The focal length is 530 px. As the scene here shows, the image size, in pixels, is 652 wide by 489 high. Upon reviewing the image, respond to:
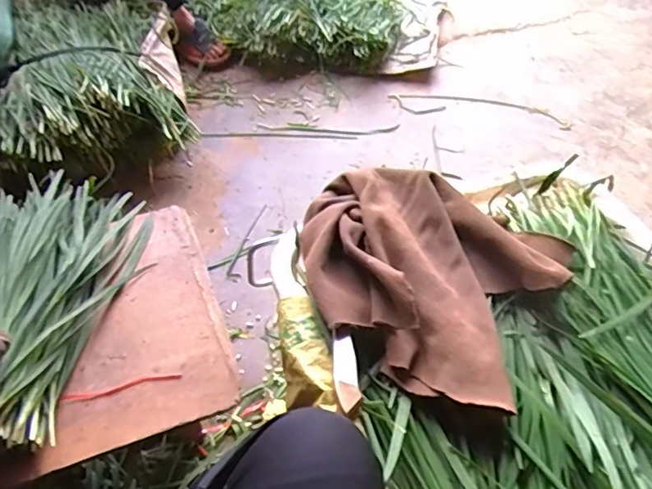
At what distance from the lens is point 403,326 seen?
1.871ft

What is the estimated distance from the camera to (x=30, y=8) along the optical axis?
1237mm

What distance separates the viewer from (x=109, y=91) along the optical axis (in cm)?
104.3

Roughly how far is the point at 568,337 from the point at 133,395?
516mm

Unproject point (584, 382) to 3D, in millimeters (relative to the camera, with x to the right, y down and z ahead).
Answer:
(276, 148, 584)

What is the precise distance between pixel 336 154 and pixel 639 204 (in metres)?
0.691

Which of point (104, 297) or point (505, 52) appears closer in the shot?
point (104, 297)

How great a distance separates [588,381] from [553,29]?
1.470 metres

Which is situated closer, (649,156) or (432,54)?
(649,156)

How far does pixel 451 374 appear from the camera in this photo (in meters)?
0.544

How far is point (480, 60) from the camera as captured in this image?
1552 mm

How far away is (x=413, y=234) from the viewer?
65.6 cm

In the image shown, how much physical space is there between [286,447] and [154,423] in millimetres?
271

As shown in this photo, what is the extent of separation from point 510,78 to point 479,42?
19.3cm

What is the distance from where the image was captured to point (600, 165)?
1.318 m

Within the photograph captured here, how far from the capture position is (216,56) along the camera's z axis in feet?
4.812

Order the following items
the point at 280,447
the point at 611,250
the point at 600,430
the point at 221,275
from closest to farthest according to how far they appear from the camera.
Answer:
the point at 280,447, the point at 600,430, the point at 611,250, the point at 221,275

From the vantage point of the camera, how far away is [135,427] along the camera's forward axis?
613 mm

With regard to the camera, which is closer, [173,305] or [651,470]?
[651,470]

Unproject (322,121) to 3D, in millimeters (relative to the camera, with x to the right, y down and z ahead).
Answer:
(-10, -324, 1391)

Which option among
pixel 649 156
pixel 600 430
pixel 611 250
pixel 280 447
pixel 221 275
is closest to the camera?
pixel 280 447

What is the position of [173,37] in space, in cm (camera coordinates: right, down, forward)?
(-38.9, -53.0, 132.5)

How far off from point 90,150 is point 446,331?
0.844m
